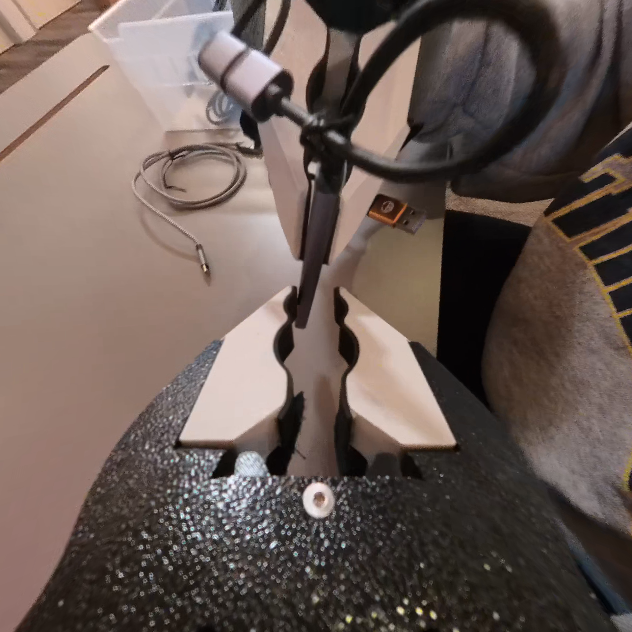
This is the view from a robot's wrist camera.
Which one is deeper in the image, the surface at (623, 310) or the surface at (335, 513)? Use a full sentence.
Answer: In this photo, of the surface at (335, 513) and the surface at (623, 310), the more distant one is the surface at (623, 310).
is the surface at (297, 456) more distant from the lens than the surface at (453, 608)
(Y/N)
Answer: Y
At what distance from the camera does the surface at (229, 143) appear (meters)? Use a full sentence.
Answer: The image puts the surface at (229, 143) at a depth of 0.330 meters.
